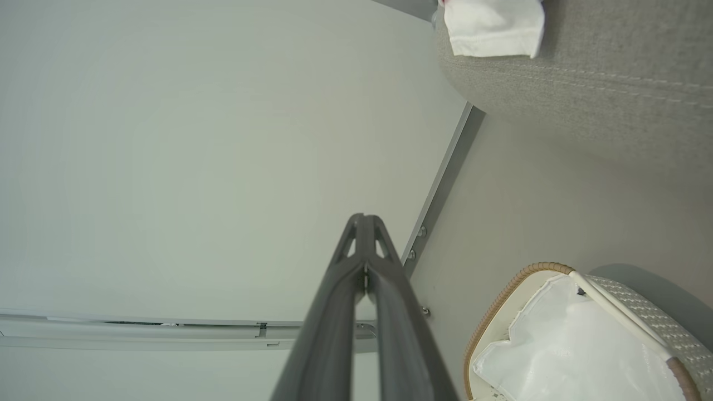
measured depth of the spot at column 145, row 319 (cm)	85
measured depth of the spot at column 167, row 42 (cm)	52
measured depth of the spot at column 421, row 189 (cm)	77
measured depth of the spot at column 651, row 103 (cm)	14
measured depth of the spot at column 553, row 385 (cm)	41
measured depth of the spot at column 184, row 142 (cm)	62
